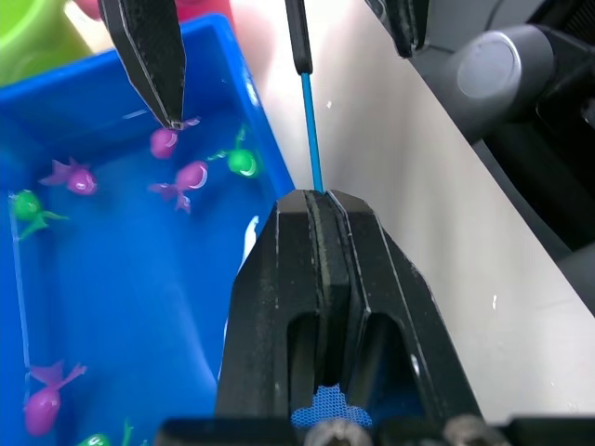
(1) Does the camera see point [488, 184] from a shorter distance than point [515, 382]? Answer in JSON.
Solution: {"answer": false}
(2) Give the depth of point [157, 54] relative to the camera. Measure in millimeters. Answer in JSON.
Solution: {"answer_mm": 108}
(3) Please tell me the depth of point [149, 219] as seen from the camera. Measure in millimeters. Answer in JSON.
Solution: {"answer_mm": 241}
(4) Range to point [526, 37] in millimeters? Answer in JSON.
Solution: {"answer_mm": 357}
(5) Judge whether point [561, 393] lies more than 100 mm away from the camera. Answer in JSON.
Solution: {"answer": true}
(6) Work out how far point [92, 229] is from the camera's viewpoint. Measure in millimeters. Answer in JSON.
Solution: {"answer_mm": 241}
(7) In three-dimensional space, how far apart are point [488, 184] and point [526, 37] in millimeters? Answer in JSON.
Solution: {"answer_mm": 215}
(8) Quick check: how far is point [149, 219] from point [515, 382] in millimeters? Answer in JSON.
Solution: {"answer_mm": 233}
